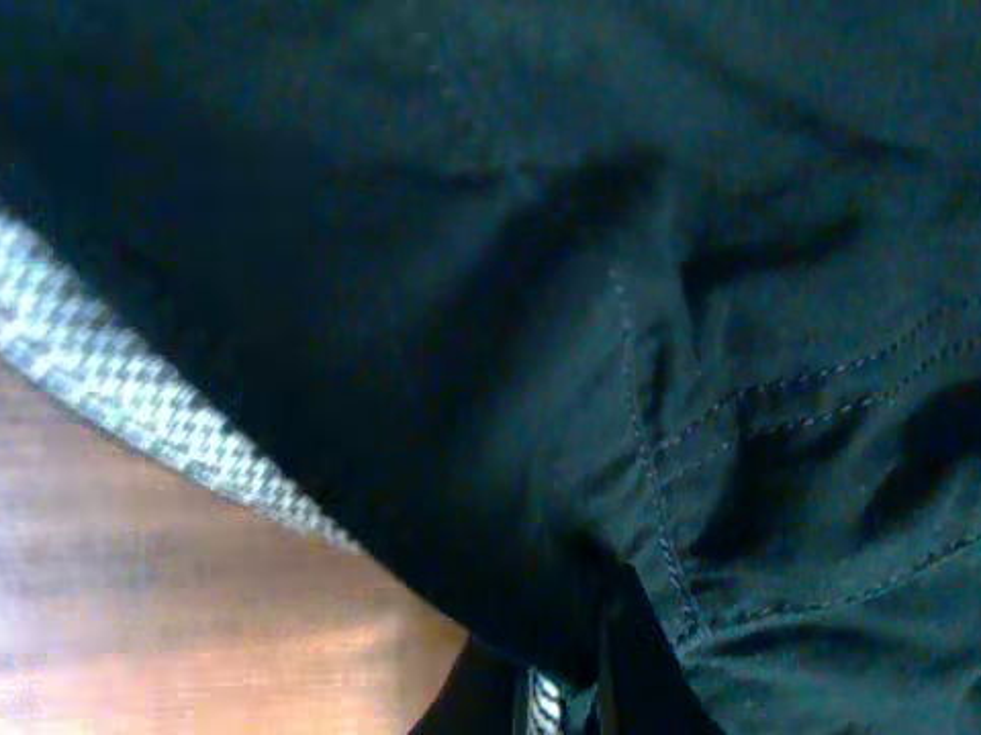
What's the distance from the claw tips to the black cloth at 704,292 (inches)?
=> Measured from the fingertips, the black cloth at 704,292 is 2 inches away.
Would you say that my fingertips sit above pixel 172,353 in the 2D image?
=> No.
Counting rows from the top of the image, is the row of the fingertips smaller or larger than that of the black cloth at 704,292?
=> The row number is larger for the fingertips.
